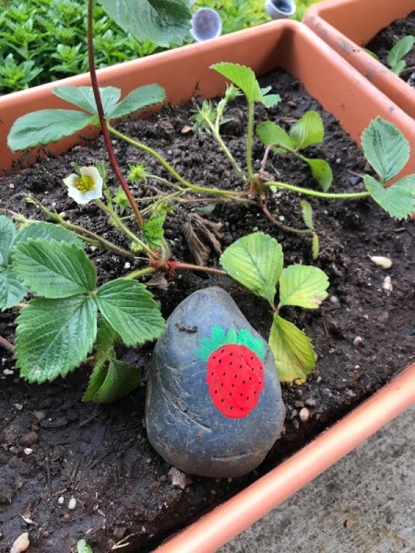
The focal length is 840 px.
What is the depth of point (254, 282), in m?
0.59
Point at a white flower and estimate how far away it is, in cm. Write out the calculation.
Pixel: (85, 185)
Opposite edges: (68, 195), (100, 176)
Size in pixels = sqrt((100 - 68)^2 + (195 - 176)^2) = 37 px
Physical size ≈ 2.6 cm
Distance = focal length * physical size / size in pixels = 840 * 2.6 / 37 = 59.0 cm
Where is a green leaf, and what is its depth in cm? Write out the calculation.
Pixel: (46, 127)
Opposite edges: (7, 137), (93, 117)
Size in pixels = sqrt((93 - 7)^2 + (137 - 117)^2) = 88 px
Physical size ≈ 5.7 cm
Distance = focal length * physical size / size in pixels = 840 * 5.7 / 88 = 54.4 cm
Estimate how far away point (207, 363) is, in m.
0.54
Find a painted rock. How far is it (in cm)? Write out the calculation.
Pixel: (212, 389)
Opposite edges: (205, 289), (219, 476)
Size in pixels = sqrt((219 - 205)^2 + (476 - 289)^2) = 188 px
Physical size ≈ 12.1 cm
Distance = focal length * physical size / size in pixels = 840 * 12.1 / 188 = 54.1 cm
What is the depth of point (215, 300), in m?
0.57
